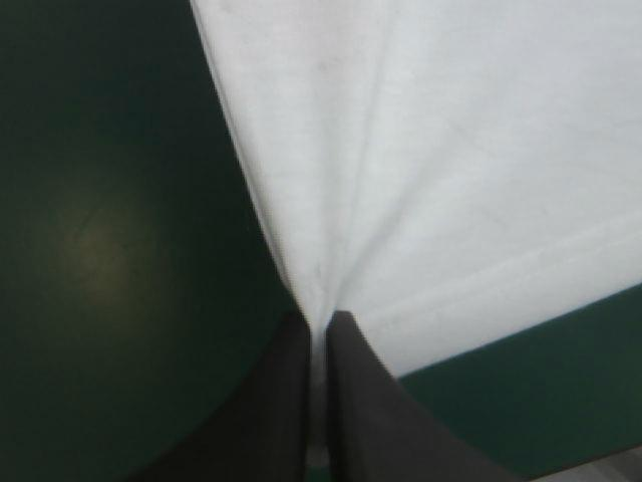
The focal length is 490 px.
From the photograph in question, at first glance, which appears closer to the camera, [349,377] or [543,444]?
[349,377]

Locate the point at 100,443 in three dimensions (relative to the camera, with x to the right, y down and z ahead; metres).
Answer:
(-0.098, 0.103, 0.227)

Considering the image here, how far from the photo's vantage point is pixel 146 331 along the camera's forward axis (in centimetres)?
22.2

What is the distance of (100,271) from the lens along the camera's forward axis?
0.714 ft

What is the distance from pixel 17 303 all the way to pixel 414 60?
20.2cm

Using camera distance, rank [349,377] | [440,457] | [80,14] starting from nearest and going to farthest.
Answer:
1. [440,457]
2. [349,377]
3. [80,14]

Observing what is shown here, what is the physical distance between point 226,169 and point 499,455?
182 mm

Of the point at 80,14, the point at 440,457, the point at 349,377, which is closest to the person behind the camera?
the point at 440,457

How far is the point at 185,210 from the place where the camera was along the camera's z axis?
0.216 meters

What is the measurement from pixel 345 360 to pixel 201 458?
1.39 inches

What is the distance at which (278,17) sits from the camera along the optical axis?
209mm

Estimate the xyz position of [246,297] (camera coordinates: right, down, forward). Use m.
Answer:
(-0.032, 0.036, 0.222)

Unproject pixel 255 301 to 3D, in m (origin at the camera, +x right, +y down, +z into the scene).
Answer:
(-0.028, 0.038, 0.223)

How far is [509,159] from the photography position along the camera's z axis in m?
0.214

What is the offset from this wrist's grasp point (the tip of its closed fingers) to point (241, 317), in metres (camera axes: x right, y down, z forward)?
(-0.036, 0.014, 0.103)

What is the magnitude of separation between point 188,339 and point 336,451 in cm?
15.0

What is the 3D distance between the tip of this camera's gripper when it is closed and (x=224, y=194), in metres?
0.113

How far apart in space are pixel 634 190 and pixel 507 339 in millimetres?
84

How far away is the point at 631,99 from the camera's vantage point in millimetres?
217

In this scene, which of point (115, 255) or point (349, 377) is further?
point (115, 255)

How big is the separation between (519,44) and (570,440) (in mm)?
183

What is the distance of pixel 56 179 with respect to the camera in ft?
0.697

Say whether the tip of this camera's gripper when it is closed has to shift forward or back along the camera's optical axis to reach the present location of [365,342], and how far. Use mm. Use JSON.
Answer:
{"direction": "back", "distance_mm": 21}

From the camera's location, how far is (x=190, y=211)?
0.710 ft

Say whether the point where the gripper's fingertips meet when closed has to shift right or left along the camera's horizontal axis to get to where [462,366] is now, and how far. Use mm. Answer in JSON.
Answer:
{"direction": "right", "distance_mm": 65}

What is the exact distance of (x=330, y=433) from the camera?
0.103 metres
